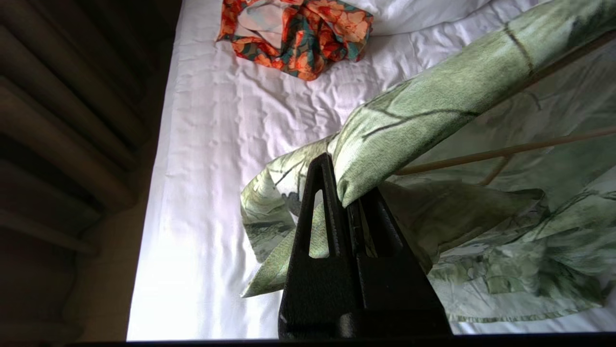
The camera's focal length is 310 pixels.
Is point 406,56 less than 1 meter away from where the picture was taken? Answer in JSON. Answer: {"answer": true}
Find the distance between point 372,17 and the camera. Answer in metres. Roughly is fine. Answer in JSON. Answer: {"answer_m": 0.78}
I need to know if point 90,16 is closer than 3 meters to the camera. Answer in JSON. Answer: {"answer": true}
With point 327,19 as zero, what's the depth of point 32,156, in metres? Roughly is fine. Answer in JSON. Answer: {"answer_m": 0.32}
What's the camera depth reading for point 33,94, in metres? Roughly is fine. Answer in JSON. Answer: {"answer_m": 1.11}
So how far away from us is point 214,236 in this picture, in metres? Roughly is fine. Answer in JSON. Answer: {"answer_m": 0.63}
